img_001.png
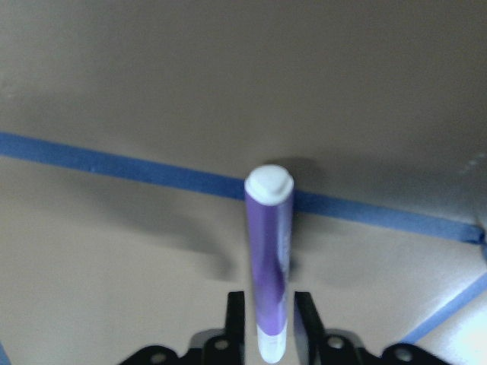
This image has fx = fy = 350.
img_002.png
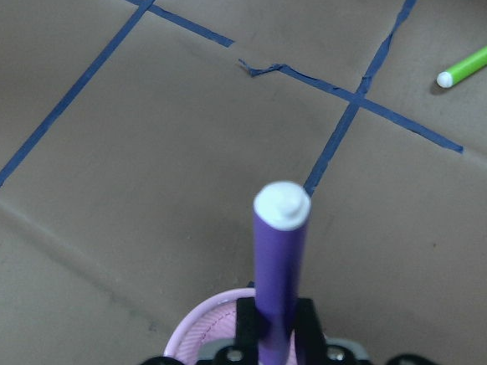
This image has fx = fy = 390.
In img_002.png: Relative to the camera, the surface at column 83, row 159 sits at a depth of 34.7 cm.
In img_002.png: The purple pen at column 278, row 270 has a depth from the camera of 11.9 cm.
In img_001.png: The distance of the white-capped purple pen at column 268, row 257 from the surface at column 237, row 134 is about 4.9 cm.
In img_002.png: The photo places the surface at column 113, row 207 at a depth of 33.1 cm.
